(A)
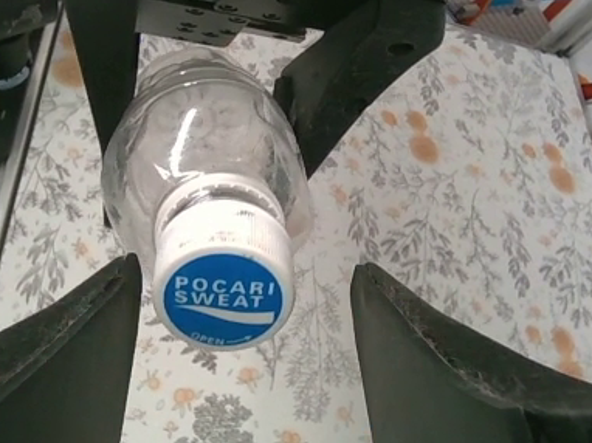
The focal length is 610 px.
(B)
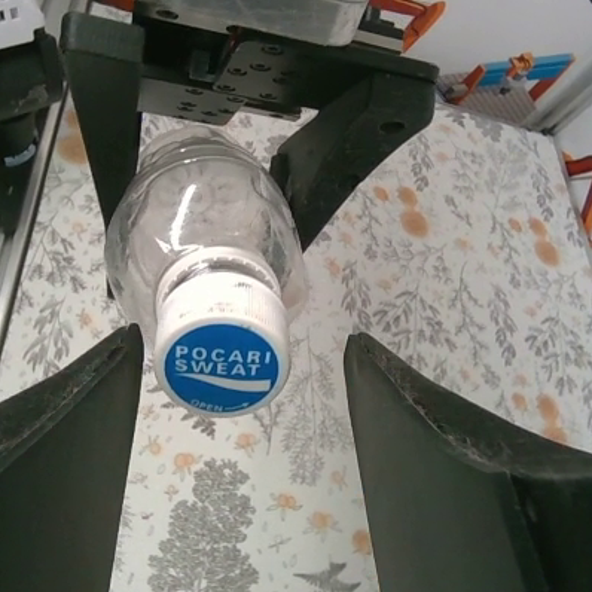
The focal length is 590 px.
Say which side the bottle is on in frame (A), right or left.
Left.

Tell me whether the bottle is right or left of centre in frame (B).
Left.

